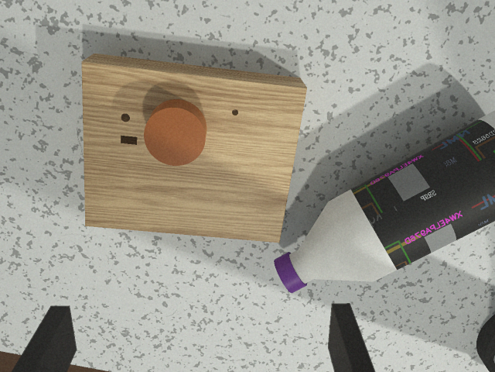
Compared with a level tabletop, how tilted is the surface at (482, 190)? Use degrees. ~17 deg
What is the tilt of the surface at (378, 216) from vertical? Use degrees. ~46 deg
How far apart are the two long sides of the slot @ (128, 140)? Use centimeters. ~0.6 cm
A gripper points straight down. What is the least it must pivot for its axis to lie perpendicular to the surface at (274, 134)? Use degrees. ~0 deg
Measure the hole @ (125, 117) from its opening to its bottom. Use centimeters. ~0.7 cm
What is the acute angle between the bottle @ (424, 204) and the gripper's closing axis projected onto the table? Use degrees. ~32 deg
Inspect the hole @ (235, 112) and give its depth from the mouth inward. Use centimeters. ~0.4 cm
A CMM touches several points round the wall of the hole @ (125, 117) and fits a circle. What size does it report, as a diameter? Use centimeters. ~0.6 cm
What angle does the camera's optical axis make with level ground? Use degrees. ~65 deg
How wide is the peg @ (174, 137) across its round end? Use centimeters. ~4.0 cm
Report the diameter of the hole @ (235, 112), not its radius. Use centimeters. ~0.4 cm
